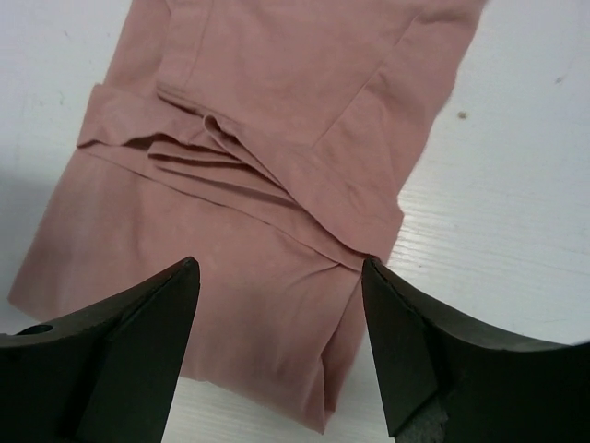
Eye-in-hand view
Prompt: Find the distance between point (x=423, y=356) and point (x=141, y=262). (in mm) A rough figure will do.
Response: 229

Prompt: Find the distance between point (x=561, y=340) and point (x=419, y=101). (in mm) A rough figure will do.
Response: 188

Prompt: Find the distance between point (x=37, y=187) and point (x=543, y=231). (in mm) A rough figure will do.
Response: 378

